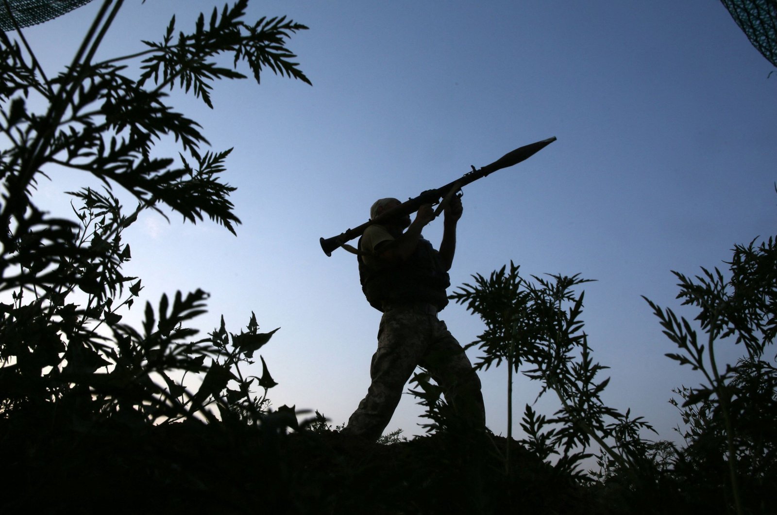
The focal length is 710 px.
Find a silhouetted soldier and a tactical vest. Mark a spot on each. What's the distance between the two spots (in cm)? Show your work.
Silhouetted soldier: at (410, 316), depth: about 413.0 cm
Tactical vest: at (407, 279), depth: about 422.5 cm
Offset across the image: about 21.6 cm
Depth offset = 422.5 - 413.0 = 9.5 cm
Distance = sqrt(offset across the image^2 + depth offset^2) = sqrt(21.6^2 + 9.5^2) = 23.6 cm
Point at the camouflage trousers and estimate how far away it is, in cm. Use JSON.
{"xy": [399, 364], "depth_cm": 399.9}
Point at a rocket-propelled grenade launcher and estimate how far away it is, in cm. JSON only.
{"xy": [437, 194], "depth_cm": 459.5}
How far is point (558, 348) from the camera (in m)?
1.858
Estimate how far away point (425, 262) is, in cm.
427.7
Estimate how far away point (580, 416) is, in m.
1.757
